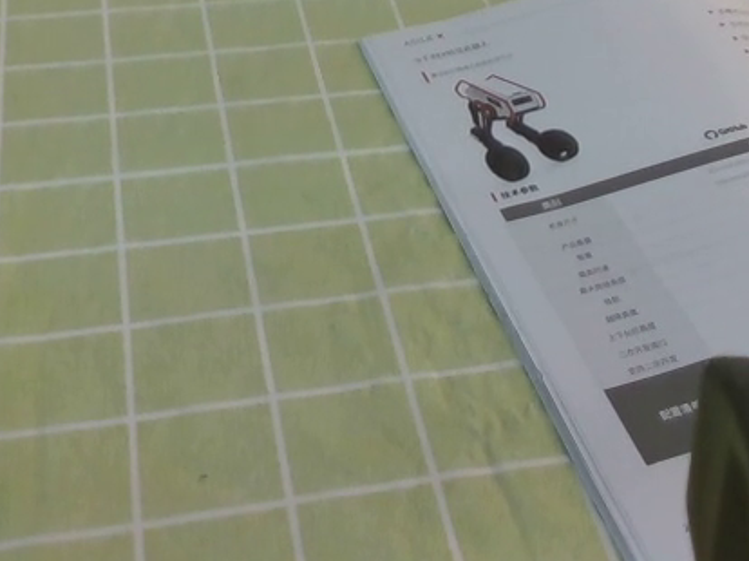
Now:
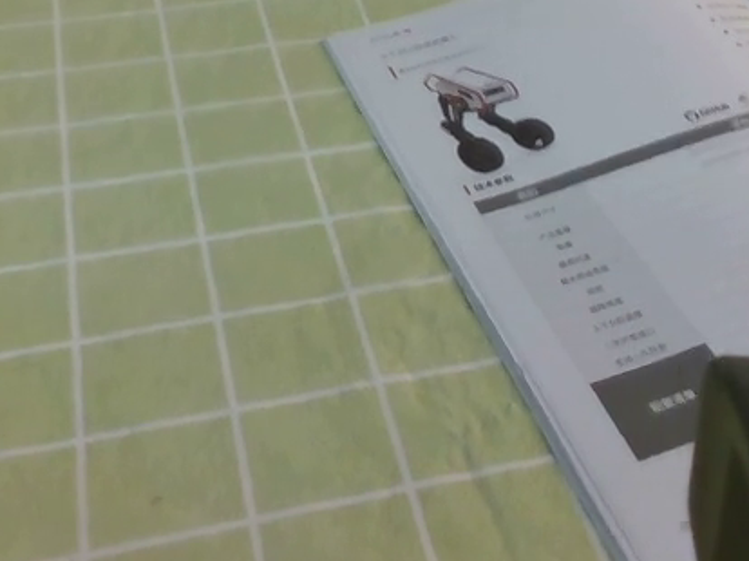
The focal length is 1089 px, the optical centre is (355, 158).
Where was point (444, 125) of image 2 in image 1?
[473, 132]
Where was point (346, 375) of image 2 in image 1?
[377, 370]
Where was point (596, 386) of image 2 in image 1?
[609, 392]
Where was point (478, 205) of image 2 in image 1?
[504, 212]
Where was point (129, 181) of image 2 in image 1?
[175, 173]
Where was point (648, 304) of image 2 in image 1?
[661, 316]
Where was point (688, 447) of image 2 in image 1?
[690, 451]
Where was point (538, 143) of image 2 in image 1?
[562, 155]
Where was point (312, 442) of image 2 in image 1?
[344, 432]
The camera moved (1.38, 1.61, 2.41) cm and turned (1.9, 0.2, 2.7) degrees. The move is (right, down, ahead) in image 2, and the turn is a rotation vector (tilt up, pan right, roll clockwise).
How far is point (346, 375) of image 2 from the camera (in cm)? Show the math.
Same point in image 1: (377, 370)
Lens distortion: small
With the camera's turn undone = (377, 370) rotated by (-1.9, -0.2, -2.7) degrees = (384, 407)
Parallax in x = 384 - 346 = 38 px
Pixels from centre = 384 - 355 = 29 px
Depth = (focal length * move right - pixels from centre * move ahead) / parallax = (1089 * 1.38 - 29 * 2.41) / 38 = (1502.82 - 69.89) / 38 = 1432.93 / 38 = 37.7 cm
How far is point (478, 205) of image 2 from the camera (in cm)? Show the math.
Same point in image 1: (504, 212)
Lens distortion: small
With the camera's turn undone = (504, 212) rotated by (-1.9, -0.2, -2.7) degrees = (504, 241)
Parallax in y = 241 - 205 = 36 px
Pixels from centre = 241 - 158 = 83 px
Depth = (focal length * move down - pixels from centre * move ahead) / parallax = (1089 * 1.61 - 83 * 2.41) / 36 = (1753.29 - 200.03) / 36 = 1553.26 / 36 = 43.1 cm
